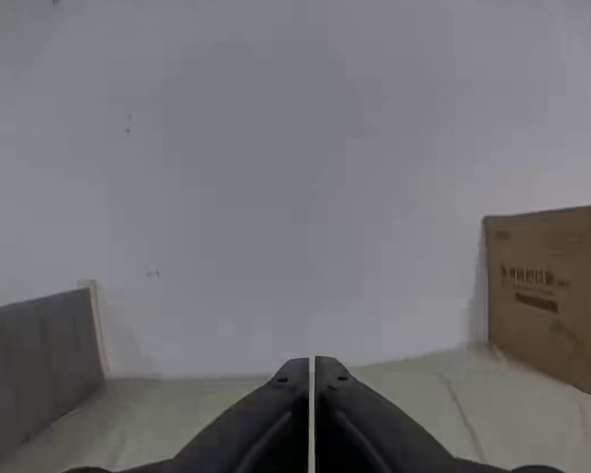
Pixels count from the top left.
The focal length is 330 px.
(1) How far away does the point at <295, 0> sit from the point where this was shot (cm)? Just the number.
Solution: 113.2
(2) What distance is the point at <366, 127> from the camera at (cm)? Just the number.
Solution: 114.2
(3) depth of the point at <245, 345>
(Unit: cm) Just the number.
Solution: 112.5
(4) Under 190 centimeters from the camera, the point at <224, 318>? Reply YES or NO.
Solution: YES
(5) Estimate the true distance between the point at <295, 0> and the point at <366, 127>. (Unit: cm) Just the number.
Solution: 63.9
